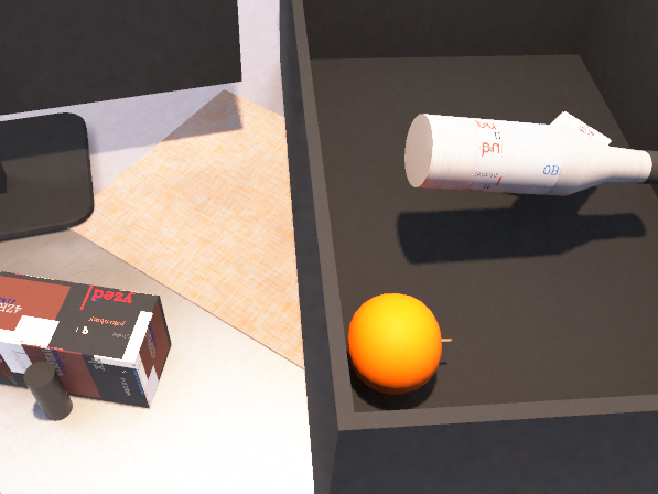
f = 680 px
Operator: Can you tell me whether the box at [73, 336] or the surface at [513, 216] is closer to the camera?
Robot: box at [73, 336]
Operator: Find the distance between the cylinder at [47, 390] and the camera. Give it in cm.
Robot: 50.7
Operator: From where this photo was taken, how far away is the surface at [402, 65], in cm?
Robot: 86.0
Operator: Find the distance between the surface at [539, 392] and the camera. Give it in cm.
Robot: 57.9
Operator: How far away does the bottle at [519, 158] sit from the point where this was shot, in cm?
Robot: 55.0
